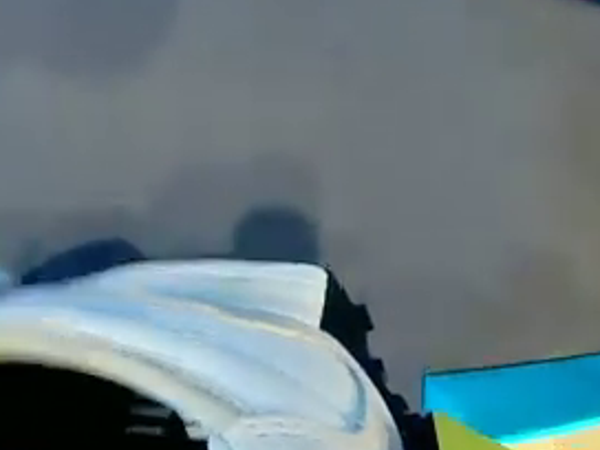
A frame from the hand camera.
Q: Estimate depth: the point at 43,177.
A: ~38.2 centimetres
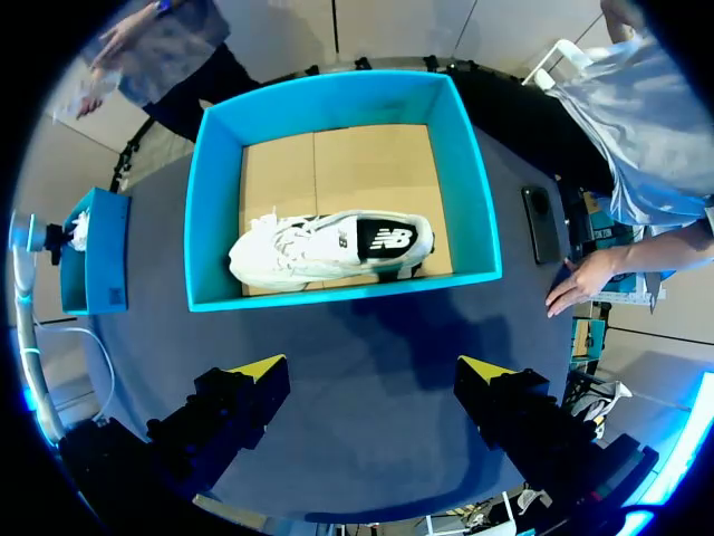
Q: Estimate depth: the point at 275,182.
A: ~36.0 centimetres
